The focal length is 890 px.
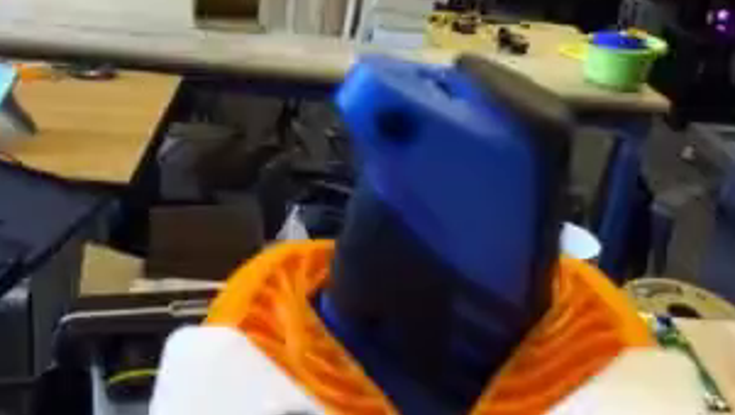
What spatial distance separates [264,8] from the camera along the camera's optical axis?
2.148 metres

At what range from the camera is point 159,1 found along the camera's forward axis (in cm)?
220.3

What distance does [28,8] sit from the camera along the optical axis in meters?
1.971

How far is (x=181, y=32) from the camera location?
77.88 inches

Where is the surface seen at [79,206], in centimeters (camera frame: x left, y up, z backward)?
(28.0, 0.1, -88.5)

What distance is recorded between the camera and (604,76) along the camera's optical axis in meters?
2.239

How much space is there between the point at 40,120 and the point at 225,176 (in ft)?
3.891

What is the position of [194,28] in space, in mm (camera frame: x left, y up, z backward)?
(390, 407, -2037)

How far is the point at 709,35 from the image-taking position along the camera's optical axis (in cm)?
433.6

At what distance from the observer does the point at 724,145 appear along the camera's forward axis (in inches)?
135.50

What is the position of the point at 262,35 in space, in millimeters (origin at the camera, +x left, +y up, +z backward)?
(242, 401, -2088)

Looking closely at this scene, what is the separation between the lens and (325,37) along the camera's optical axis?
217.1cm

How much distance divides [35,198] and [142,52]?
0.964 m

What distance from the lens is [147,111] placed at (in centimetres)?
148.5
